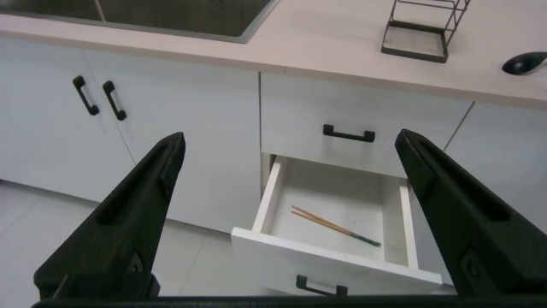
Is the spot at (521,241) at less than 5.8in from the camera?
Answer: Yes.
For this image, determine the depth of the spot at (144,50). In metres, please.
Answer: 0.529
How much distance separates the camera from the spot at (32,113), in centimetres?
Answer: 77.1
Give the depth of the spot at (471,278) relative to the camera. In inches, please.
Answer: 3.2
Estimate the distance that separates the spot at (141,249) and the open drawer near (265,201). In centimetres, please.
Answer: 53.5
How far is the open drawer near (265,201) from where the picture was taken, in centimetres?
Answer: 61.6
